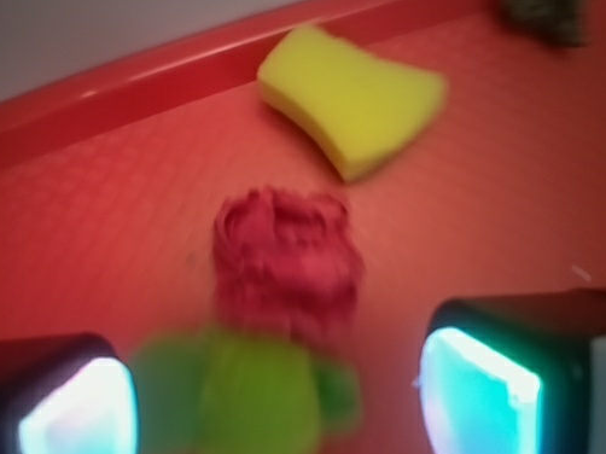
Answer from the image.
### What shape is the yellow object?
It is a chunky block with a curved-in side that flares wider toward one end.

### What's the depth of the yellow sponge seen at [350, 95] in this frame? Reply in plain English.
13.0 cm from the camera.

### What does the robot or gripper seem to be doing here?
It seems to be reaching toward small objects in a tray, perhaps to pick one up.

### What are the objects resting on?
They are resting on a red, textured surface with a raised rim, like a tray.

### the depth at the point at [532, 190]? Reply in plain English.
The depth is 15.2 cm.

